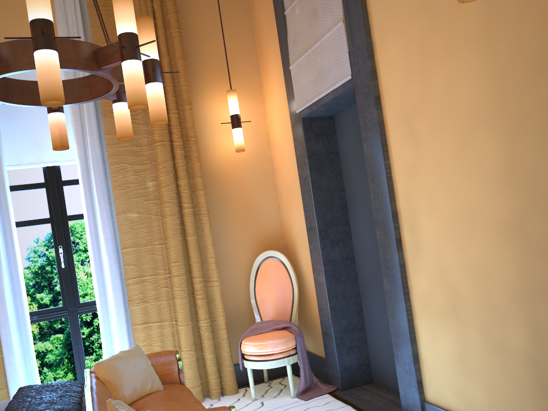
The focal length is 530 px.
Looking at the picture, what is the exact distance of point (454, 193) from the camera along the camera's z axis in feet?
8.72

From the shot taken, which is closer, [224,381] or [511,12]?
[511,12]

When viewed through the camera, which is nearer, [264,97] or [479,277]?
[479,277]

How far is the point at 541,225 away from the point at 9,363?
367 cm

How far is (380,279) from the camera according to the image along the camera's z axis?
3904mm

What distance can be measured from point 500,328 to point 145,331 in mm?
2807

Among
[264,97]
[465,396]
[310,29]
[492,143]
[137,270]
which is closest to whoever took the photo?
[492,143]

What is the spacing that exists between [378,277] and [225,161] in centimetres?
174

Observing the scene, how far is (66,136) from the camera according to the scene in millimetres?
2968

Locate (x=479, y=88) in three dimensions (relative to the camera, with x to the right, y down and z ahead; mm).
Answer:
(934, -532, 2422)

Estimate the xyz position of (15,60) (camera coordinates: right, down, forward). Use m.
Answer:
(-1.07, -0.60, 2.23)

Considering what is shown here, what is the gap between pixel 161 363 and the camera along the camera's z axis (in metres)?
3.55

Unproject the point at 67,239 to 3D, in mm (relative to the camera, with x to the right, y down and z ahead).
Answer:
(-1744, 284, 4497)

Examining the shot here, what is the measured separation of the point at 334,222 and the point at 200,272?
1.18m

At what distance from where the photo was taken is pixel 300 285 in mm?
4710

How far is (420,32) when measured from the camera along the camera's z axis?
276 cm

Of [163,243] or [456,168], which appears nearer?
[456,168]

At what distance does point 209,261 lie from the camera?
176 inches

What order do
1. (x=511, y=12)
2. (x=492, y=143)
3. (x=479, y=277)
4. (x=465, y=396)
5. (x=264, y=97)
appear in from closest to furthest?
(x=511, y=12) < (x=492, y=143) < (x=479, y=277) < (x=465, y=396) < (x=264, y=97)

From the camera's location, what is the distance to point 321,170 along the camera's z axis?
13.7 feet

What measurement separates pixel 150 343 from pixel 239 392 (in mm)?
857

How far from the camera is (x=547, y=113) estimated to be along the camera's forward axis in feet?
6.88

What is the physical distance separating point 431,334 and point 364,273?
1.18 m
